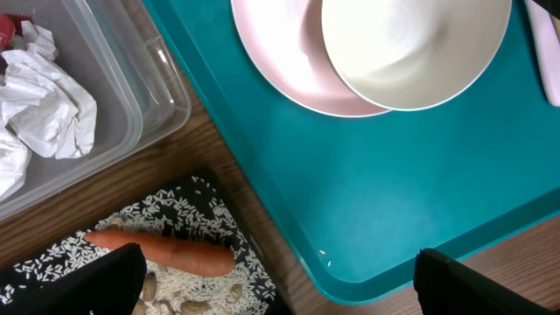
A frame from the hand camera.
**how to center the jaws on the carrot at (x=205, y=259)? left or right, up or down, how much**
Left: 0.065 m / down: 0.114 m.

